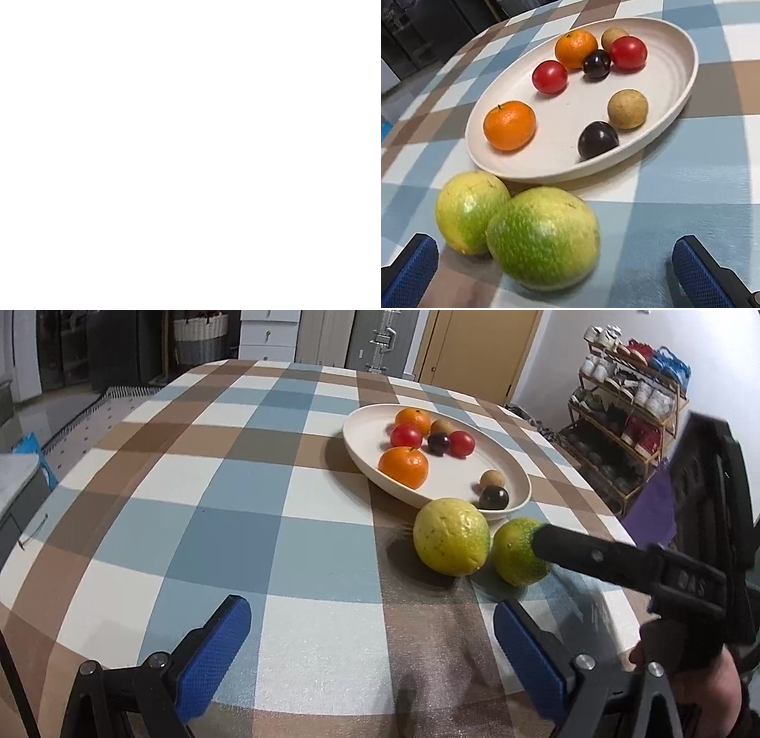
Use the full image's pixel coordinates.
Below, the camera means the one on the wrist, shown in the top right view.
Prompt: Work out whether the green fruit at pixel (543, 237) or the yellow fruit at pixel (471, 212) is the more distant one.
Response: The yellow fruit.

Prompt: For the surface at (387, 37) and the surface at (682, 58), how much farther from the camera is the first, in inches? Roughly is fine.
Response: 79 inches.

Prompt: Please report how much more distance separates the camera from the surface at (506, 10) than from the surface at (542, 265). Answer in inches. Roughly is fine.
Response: 66 inches.

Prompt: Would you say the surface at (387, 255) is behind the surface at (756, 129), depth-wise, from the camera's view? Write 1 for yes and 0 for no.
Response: 1

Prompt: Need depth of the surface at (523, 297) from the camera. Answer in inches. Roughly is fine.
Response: 6 inches.

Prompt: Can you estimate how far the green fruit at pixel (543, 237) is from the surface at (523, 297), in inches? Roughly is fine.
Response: 2 inches.

